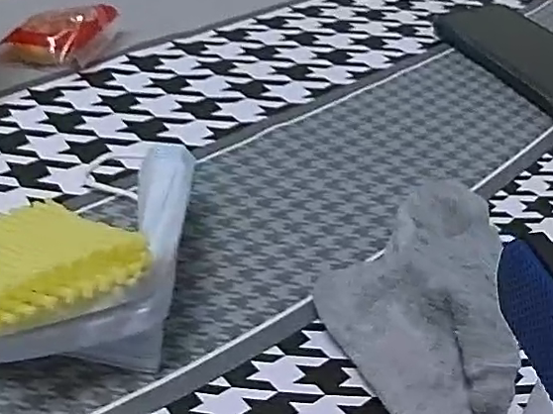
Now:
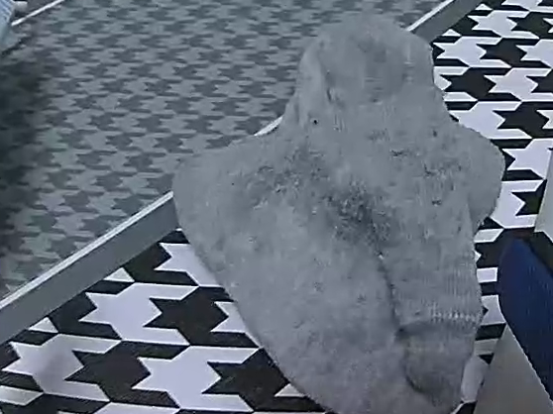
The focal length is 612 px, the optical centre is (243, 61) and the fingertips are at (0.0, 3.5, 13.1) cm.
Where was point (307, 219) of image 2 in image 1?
[408, 311]
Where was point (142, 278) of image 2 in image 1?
[290, 352]
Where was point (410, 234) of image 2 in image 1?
[477, 316]
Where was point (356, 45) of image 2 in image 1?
[437, 200]
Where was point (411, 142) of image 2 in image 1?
[478, 260]
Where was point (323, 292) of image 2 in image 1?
[417, 358]
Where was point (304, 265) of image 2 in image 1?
[405, 341]
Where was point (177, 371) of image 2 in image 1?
[317, 411]
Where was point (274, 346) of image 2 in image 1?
[383, 394]
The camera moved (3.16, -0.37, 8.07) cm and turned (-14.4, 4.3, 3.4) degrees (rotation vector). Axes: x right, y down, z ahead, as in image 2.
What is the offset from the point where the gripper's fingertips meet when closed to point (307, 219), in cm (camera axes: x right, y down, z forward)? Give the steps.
Match in image 1: (408, 311)
Lens distortion: too large to triangulate
Depth by eye ≈ 13.6 cm
Right of the camera = (x - centre x) · depth / focal length = (307 - 243) · 13.6 / 612 = 1.4 cm
Down from the camera = (y - centre y) · depth / focal length = (219 - 61) · 13.6 / 612 = 3.5 cm
Offset = (right, down, depth) - fingertips = (1.4, 3.5, 13.6) - (0.0, 3.5, 13.1) = (1.4, 0.0, 0.5) cm
Between the fingers? yes
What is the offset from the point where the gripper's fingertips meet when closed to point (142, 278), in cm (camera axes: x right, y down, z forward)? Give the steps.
Match in image 1: (290, 352)
Lens distortion: too large to triangulate
Depth by eye ≈ 14.9 cm
Right of the camera ≈ -2.6 cm
Down from the camera ≈ 5.6 cm
Offset = (right, down, depth) - fingertips = (-2.6, 5.6, 14.9) - (0.0, 3.5, 13.1) = (-2.6, 2.1, 1.8) cm
Between the fingers? no
